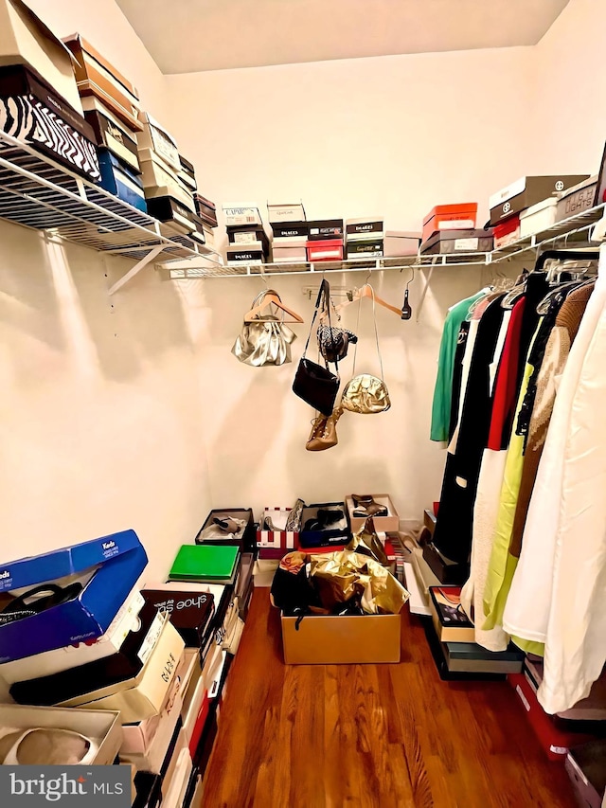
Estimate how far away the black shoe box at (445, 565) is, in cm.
171.5
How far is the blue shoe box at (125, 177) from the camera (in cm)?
90.7
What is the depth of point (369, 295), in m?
1.73
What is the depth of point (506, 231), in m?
1.47
